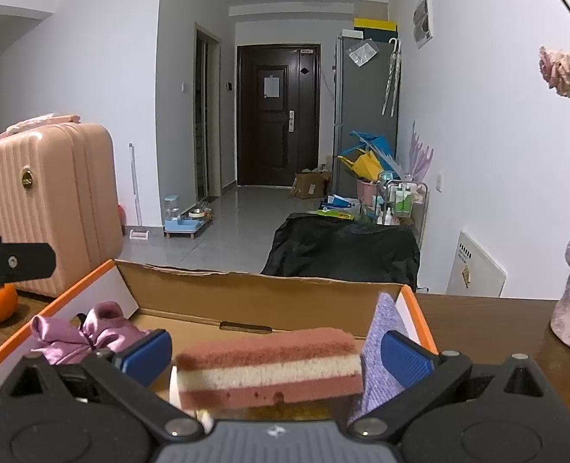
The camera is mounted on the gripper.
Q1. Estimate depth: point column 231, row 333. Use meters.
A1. 0.332 m

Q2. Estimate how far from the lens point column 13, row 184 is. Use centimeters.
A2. 29.7 cm

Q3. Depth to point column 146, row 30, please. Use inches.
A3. 83.4 in

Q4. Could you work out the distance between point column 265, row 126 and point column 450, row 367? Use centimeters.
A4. 464.7 cm

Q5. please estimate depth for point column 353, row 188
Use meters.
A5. 2.784 m

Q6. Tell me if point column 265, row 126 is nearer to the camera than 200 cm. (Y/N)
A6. N

